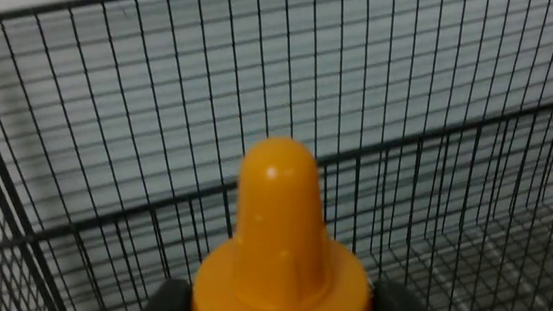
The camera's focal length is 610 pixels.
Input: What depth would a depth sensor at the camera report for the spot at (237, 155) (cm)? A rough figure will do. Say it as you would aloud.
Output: thirty-three centimetres
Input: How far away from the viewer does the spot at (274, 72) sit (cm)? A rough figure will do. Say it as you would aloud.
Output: thirty-one centimetres
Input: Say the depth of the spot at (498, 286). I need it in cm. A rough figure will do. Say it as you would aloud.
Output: forty-two centimetres
